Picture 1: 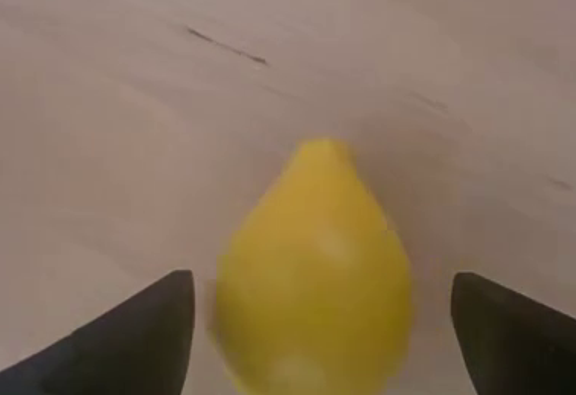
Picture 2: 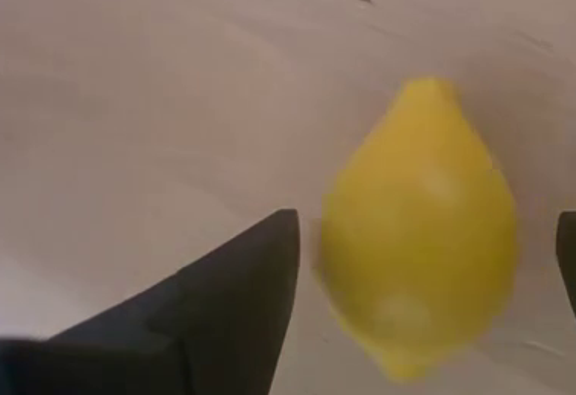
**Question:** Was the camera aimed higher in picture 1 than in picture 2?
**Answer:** yes

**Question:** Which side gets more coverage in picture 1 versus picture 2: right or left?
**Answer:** right

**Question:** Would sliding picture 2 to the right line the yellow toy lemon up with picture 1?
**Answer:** no

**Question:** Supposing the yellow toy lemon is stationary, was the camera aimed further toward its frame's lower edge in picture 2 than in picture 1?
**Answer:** yes

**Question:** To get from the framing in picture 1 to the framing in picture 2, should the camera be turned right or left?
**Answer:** left

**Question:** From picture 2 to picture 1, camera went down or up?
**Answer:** up

